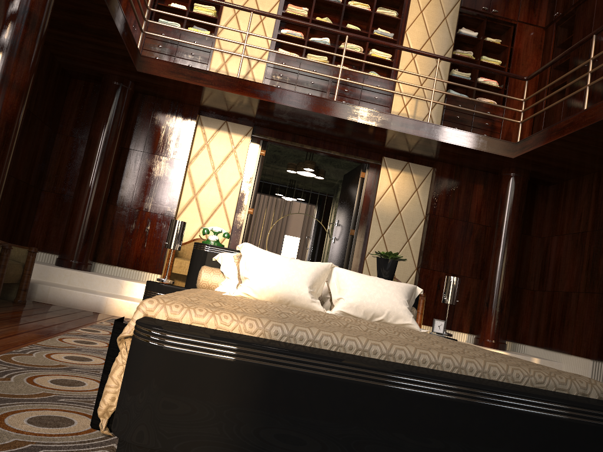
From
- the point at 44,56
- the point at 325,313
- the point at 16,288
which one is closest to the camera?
the point at 325,313

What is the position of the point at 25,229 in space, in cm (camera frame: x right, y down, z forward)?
(-270, 4, 510)

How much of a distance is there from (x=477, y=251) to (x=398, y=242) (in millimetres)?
891

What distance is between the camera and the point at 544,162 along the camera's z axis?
5.23 meters

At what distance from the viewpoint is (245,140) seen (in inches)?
225

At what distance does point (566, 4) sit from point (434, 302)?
3.74 metres

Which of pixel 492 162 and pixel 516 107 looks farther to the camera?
pixel 516 107

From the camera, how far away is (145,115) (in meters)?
5.51

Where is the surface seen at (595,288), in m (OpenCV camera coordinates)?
(2.75, 0.59, 4.88)

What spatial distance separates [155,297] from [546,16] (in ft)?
21.5

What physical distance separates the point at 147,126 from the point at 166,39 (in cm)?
106

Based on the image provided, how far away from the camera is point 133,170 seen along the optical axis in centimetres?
544

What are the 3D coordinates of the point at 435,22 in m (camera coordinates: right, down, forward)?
(1.58, -2.40, 6.15)

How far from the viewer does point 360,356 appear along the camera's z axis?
1.47 m

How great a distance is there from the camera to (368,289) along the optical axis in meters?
2.72

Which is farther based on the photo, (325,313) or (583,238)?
(583,238)

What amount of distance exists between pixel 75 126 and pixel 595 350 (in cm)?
551

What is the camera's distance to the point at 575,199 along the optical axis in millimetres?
5469

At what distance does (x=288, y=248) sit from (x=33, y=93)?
3.96m

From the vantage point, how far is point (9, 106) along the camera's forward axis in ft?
9.55

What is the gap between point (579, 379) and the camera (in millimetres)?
1609

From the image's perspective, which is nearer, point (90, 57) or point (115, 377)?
point (115, 377)

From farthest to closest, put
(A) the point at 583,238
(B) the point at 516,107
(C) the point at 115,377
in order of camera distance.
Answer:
1. (B) the point at 516,107
2. (A) the point at 583,238
3. (C) the point at 115,377
